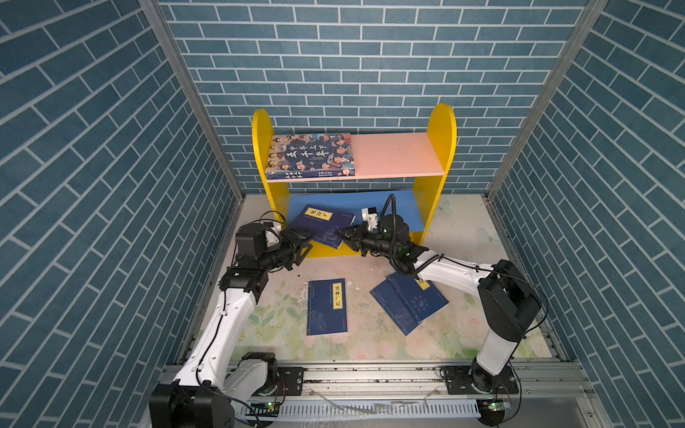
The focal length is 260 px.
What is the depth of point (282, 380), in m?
0.745
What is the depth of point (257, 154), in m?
0.657
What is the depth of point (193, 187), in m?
0.933
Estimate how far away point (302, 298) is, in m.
0.919
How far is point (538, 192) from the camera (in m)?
0.958
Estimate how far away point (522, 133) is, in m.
1.014
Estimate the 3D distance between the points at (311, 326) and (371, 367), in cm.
22.5
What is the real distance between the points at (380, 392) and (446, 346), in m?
0.247
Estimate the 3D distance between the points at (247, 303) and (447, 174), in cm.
60.1
